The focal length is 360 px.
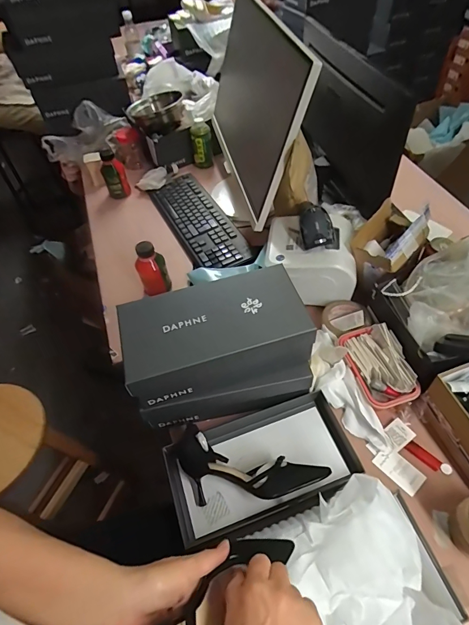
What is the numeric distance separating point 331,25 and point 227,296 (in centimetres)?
130.2

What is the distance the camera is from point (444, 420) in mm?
591

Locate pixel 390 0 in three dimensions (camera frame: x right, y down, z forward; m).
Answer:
(0.598, -1.190, 1.420)

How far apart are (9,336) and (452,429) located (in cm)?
168.9

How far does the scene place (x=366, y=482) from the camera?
0.464m

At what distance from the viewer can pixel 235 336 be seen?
56.7 centimetres

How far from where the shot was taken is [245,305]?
1.970ft

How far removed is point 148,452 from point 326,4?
179.6cm

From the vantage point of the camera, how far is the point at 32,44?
1.073 meters

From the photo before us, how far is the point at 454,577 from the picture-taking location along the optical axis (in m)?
0.490

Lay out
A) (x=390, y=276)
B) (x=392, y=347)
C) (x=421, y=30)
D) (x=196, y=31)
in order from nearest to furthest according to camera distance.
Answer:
1. (x=392, y=347)
2. (x=390, y=276)
3. (x=196, y=31)
4. (x=421, y=30)

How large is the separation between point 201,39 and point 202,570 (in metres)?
1.526

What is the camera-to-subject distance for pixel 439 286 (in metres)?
0.642

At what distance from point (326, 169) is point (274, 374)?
62.6cm

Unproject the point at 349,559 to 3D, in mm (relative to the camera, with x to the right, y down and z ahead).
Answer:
(140, 299, 418)

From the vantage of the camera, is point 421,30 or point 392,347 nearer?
point 392,347

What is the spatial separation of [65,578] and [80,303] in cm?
159.0

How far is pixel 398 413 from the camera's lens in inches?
25.29

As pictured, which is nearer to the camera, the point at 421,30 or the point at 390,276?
the point at 390,276

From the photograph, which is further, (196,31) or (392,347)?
(196,31)

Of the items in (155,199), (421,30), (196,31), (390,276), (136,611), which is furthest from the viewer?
(421,30)

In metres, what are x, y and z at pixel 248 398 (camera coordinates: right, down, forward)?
(0.025, 0.153, 0.634)

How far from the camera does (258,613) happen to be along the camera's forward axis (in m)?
0.301
